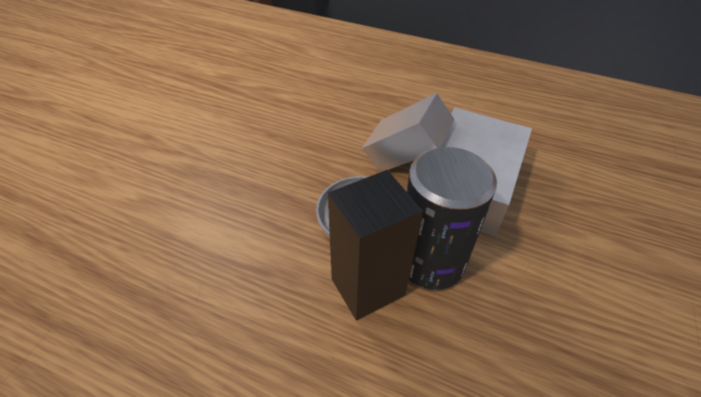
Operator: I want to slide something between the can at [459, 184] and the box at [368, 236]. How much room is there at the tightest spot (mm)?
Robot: Roughly 9 millimetres.
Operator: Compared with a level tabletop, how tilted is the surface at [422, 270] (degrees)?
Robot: Roughly 90 deg.
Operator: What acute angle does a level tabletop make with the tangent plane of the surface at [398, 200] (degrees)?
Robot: Roughly 0 deg.
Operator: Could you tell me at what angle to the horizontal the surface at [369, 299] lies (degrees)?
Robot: Roughly 90 deg.
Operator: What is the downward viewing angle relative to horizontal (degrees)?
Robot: Roughly 48 deg.
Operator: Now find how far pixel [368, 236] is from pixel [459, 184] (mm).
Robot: Roughly 82 millimetres.
